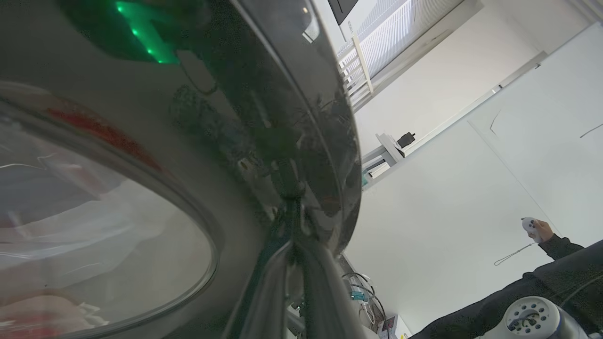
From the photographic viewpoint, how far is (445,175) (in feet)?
4.357

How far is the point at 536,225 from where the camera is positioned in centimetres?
82.3

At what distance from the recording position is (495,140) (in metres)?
1.259

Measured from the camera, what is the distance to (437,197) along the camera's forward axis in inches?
52.54
